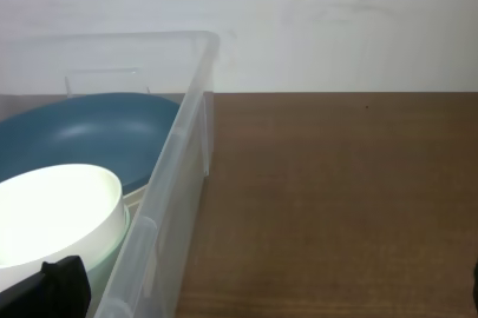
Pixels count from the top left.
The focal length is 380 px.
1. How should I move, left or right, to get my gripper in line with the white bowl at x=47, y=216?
left
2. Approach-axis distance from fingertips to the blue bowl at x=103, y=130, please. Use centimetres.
32.1
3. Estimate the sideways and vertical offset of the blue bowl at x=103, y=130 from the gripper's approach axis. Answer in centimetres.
left by 19.2 / down by 10.1
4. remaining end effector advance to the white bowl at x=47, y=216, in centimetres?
9.7
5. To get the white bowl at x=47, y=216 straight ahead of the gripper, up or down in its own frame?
down
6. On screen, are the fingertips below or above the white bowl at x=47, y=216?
below
